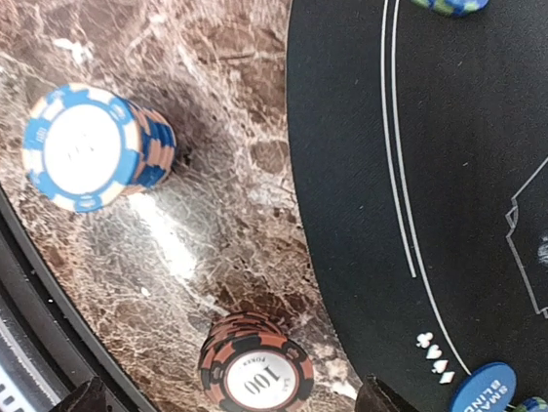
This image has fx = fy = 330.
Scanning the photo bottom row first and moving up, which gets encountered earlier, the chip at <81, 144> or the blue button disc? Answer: The blue button disc.
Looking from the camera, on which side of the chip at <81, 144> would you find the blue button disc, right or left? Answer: Right.
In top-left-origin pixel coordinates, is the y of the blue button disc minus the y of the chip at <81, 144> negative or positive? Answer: Positive.
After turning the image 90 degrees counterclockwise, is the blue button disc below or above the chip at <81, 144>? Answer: Above.
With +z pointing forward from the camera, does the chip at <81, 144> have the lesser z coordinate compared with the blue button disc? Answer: Yes.
